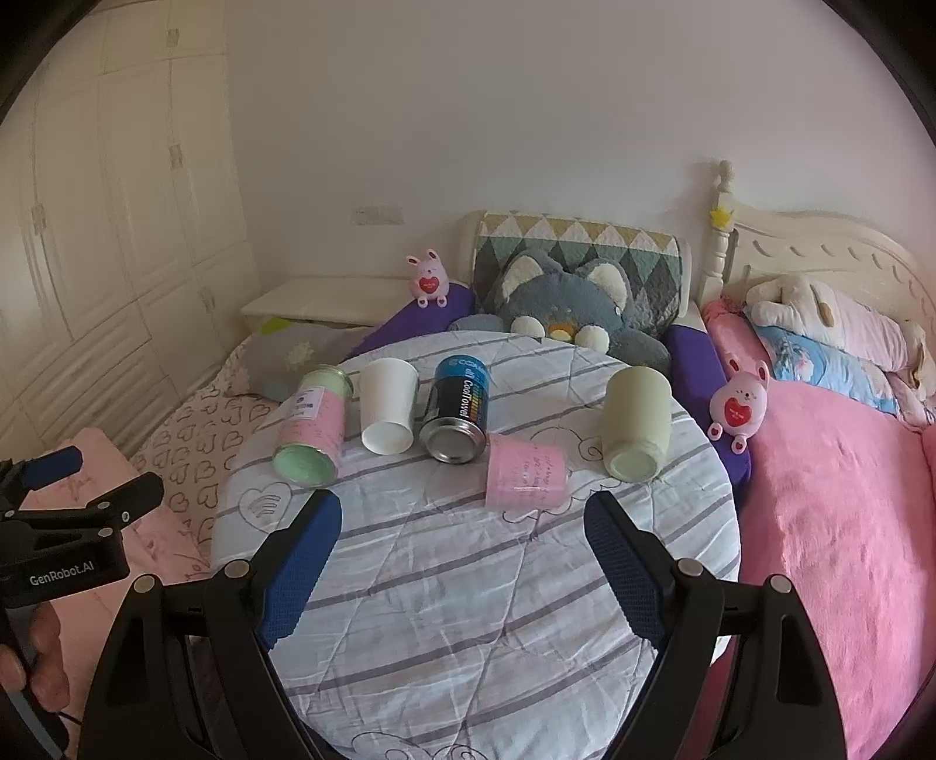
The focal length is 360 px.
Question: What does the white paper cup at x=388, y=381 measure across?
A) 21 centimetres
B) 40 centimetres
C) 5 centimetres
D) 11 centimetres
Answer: C) 5 centimetres

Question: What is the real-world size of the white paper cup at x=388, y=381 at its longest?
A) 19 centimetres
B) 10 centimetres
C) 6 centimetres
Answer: B) 10 centimetres

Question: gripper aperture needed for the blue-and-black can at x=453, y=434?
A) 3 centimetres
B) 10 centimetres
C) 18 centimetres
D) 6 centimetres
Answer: D) 6 centimetres

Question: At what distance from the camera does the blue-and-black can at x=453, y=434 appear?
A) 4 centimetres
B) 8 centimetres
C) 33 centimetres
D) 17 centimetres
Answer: C) 33 centimetres

